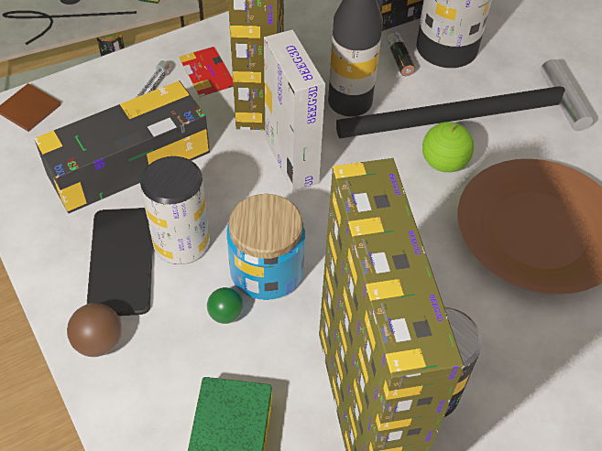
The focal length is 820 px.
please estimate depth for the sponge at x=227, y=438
789 mm

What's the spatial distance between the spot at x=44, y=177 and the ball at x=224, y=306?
316 mm

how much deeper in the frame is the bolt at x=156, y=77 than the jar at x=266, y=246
261 mm

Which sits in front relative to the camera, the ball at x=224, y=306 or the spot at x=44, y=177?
The ball at x=224, y=306

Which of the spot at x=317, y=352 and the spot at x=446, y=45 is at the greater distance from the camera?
The spot at x=446, y=45

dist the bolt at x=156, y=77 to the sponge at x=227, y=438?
531 mm

